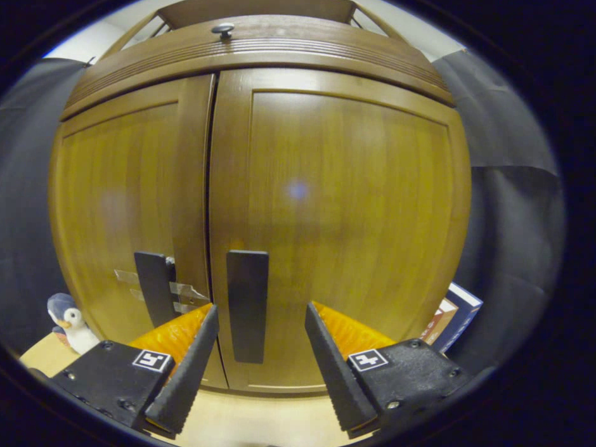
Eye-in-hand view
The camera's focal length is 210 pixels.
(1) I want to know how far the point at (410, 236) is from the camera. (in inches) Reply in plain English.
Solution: Seen from the camera, the point at (410, 236) lies at a depth of 7.0 inches.
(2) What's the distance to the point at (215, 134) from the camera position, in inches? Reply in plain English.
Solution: The camera sees the point at (215, 134) at a depth of 5.7 inches.
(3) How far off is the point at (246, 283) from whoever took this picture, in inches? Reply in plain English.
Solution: Relative to the camera, the point at (246, 283) sits at a depth of 5.6 inches.
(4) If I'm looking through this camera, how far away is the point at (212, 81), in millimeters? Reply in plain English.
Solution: Along the camera's viewing axis, the point at (212, 81) is 132 millimeters out.
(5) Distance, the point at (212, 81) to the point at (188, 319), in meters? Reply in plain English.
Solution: As the crow flies, the point at (212, 81) to the point at (188, 319) is 0.231 meters.
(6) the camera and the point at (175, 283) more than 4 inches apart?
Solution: yes
